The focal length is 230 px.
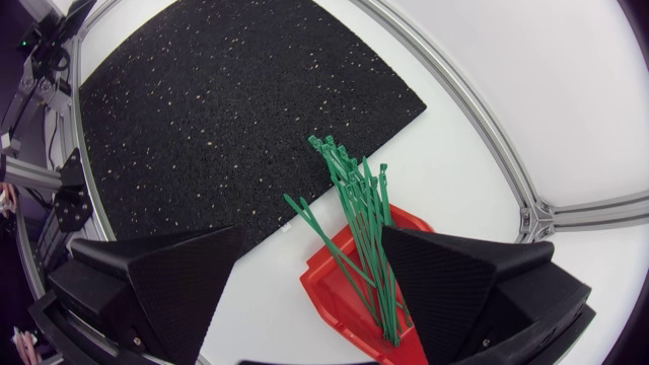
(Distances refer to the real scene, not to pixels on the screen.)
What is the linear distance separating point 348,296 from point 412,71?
0.414 metres

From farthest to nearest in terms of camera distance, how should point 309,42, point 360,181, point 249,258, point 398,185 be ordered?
point 309,42
point 398,185
point 249,258
point 360,181

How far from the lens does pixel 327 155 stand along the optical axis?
0.848 feet

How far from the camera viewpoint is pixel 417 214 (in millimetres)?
341

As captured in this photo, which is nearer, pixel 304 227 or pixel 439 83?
pixel 304 227

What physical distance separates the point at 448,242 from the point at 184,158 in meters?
0.364

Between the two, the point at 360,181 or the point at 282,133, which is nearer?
the point at 360,181

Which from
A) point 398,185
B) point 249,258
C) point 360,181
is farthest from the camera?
point 398,185

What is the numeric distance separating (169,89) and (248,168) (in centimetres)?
22.5

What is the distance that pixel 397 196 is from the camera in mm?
344

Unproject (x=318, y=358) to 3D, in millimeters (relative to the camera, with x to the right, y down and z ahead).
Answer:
(7, 309, 289)

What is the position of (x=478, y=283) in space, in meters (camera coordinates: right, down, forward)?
(0.046, 0.031, 0.047)

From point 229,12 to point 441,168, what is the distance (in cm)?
52.2

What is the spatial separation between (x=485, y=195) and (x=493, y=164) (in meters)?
0.071

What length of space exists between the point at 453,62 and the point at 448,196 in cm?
26.4

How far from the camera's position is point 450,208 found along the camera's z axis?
346mm

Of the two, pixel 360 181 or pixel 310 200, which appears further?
pixel 310 200

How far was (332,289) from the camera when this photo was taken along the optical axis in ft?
1.006

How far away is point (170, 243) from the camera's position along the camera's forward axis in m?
0.061

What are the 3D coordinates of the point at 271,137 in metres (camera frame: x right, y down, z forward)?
(-0.065, -0.051, 0.338)

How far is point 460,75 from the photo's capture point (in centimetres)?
35.8

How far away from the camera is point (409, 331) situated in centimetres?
29.5

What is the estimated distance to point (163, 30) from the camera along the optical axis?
1.215 ft
